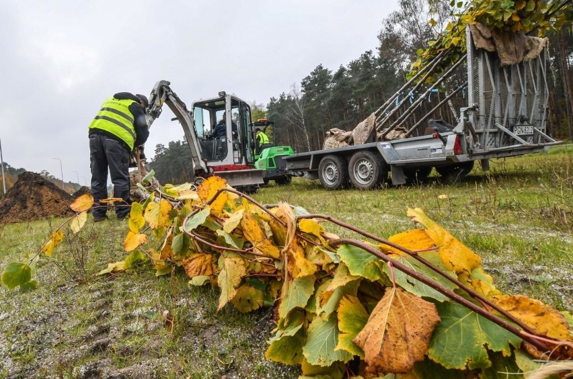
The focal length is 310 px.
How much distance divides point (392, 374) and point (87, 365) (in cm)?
104

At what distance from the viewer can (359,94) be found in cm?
3366

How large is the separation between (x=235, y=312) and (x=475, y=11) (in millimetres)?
5747

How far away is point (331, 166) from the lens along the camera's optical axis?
7.34 m

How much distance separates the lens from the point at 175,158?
57.5 metres

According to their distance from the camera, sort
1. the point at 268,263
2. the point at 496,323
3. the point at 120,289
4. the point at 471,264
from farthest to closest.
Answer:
1. the point at 120,289
2. the point at 268,263
3. the point at 471,264
4. the point at 496,323

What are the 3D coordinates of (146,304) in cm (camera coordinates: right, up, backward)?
(-70, -58, -154)

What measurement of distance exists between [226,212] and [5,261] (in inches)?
101

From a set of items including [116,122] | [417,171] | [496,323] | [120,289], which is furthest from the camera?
[417,171]

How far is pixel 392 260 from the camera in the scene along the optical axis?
69 cm

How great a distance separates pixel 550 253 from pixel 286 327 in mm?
1841

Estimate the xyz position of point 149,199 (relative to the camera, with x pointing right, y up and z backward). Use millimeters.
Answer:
(-755, -58, -1686)

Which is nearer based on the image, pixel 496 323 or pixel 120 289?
pixel 496 323

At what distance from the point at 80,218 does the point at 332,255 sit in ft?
4.73

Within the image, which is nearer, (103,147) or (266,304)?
(266,304)

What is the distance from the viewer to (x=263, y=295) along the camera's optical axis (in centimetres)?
130

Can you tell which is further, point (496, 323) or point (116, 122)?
point (116, 122)

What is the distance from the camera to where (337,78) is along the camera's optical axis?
36.5 meters

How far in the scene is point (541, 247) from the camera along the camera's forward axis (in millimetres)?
1930

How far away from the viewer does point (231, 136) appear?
9.74m

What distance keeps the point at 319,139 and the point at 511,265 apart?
3978 centimetres

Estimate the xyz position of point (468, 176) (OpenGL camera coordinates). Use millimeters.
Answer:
(4261, 307, -7156)

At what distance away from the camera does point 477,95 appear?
5.26m
